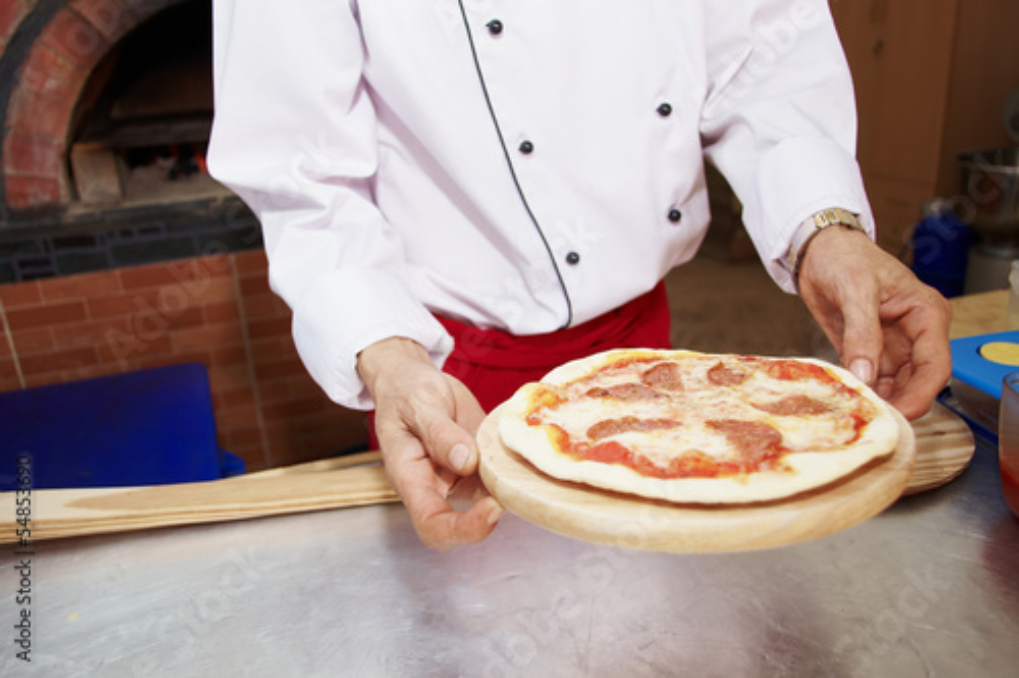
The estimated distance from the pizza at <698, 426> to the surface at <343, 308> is 27 centimetres.
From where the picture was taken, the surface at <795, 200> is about 97 centimetres away.
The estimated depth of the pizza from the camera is 82 centimetres.
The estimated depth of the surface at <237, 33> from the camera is 95 centimetres.
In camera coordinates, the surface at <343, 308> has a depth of 93 centimetres.
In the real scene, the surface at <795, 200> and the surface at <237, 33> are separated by 42 centimetres, point to point.
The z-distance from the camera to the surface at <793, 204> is 97 centimetres.
